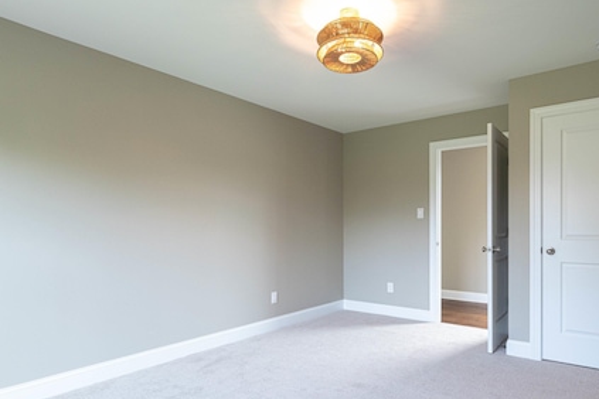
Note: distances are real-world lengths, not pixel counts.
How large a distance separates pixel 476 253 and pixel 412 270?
1.86 m

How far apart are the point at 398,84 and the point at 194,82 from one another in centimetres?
175

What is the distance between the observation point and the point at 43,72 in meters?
2.52

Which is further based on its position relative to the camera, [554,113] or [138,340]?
[554,113]

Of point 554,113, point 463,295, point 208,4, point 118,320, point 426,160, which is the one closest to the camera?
point 208,4

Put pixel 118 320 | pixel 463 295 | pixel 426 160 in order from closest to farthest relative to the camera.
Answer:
1. pixel 118 320
2. pixel 426 160
3. pixel 463 295

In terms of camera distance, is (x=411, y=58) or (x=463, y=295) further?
(x=463, y=295)

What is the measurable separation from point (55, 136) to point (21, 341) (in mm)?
1309

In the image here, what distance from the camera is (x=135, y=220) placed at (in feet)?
9.83

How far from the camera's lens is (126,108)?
9.83ft

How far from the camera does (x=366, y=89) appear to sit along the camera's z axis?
3816 millimetres

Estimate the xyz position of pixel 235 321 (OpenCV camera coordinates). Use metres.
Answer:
(-0.62, 1.18, 3.80)

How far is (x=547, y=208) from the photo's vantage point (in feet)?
11.4

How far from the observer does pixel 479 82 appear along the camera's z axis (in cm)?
371

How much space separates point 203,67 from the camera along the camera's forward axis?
3191mm

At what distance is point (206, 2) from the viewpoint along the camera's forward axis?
2298 millimetres

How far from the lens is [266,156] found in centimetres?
431

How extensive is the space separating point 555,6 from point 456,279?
4.64m

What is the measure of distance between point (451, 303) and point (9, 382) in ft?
18.0

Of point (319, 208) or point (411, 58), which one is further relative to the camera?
point (319, 208)

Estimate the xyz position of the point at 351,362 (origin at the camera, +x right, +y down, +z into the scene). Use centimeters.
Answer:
(41, 132, 326)

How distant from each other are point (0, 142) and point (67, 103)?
499mm

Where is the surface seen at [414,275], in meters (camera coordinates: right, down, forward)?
(1.32, 0.90, 4.89)
